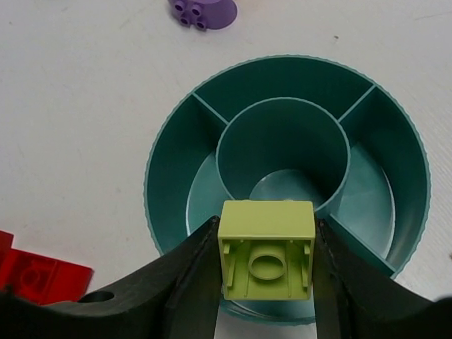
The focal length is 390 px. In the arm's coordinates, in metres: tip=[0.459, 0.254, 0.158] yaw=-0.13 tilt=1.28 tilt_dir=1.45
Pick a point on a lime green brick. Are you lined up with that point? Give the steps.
Lime green brick: pixel (266, 237)
Spot straight below the gripper: (268, 227)
Offset right in the image ≈ 0.000 m
Offset up in the image ≈ -0.009 m
Image right, in the arm's axes = (cos(yaw), sin(yaw)) = (cos(-0.13), sin(-0.13)) = (0.992, -0.130)
Image up, in the arm's axes = (-sin(yaw), cos(yaw)) = (0.130, 0.992)
Move = offset right × image right + offset up × image up = 0.000 × (0.992, -0.130) + (-0.009) × (0.130, 0.992) = (-0.001, -0.009) m
Goal = tip + move = (0.459, 0.254) + (-0.001, -0.009) = (0.458, 0.245) m
Length of the move = √((-0.001)² + (-0.009)²) = 0.009 m
Lined up (within 0.02 m)? 0.009 < 0.02, so yes
